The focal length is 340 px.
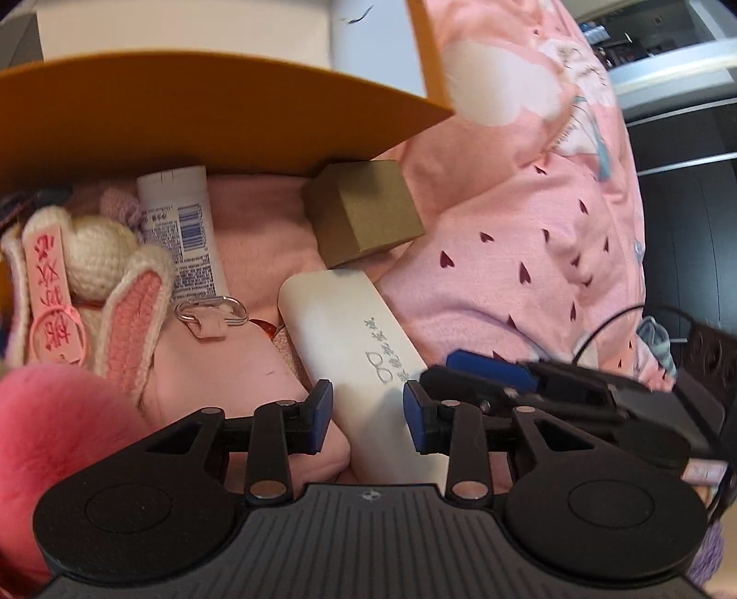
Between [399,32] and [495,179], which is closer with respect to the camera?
[399,32]

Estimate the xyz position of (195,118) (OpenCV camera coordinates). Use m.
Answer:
(-0.074, -0.080, 0.115)

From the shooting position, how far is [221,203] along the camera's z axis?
7.43 inches

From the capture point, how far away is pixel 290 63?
0.320 ft

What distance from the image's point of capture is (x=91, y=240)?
112 mm

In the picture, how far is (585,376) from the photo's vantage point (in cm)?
19.0

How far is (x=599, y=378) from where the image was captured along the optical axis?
0.626ft

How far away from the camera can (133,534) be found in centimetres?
4.0

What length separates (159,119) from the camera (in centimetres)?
10.6

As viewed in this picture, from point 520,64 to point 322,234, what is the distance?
25.9 cm

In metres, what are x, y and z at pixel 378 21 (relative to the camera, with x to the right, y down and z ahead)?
(0.005, -0.198, 0.177)

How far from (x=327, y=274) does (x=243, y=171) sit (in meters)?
0.08

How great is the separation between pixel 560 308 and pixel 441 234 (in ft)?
0.35

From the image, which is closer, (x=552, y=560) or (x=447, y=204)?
(x=552, y=560)

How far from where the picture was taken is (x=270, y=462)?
69 mm

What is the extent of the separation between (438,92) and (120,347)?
0.20 meters

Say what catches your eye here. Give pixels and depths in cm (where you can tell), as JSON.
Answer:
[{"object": "white tube", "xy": [182, 231], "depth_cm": 16.3}, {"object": "gold cube box", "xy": [364, 212], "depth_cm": 20.4}, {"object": "long white glasses case", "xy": [355, 350]}, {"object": "crocheted bunny", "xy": [92, 272], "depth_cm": 10.8}, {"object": "pink keyring strap", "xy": [210, 318]}]
